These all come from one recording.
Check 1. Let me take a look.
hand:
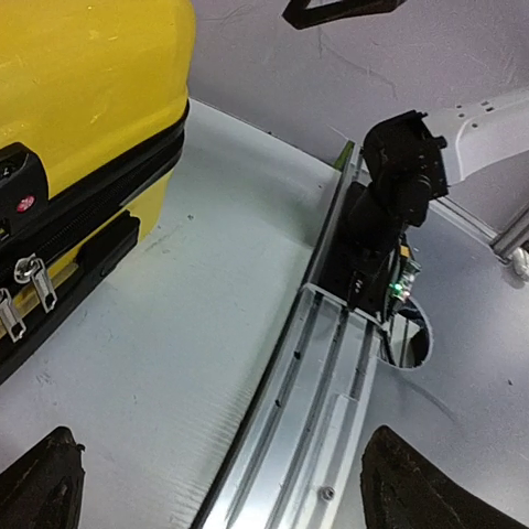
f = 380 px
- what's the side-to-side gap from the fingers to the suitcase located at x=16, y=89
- 7.6 centimetres left
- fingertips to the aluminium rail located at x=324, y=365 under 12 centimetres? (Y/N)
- N
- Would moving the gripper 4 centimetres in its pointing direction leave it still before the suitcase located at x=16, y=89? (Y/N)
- Y
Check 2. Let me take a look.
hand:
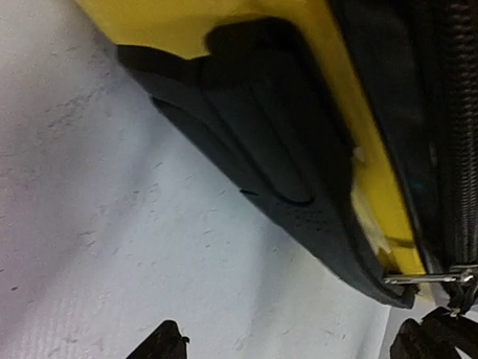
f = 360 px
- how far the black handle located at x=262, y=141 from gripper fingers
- approximately 5.8 centimetres
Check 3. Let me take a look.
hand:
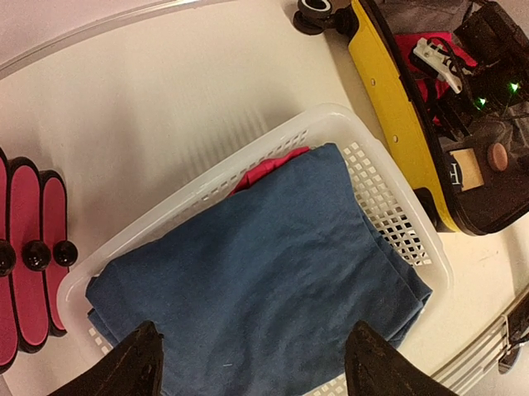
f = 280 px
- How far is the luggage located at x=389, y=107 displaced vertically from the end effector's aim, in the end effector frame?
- 4.7 centimetres up
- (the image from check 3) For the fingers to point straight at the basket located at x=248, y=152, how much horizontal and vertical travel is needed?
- 0.7 centimetres left, then 1.5 centimetres up
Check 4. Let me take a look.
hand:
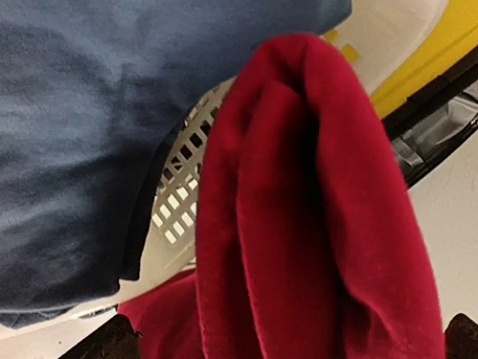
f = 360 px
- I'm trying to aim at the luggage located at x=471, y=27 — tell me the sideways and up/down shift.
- 14.1 centimetres right, then 7.4 centimetres up
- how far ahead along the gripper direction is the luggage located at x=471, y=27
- approximately 20.4 centimetres
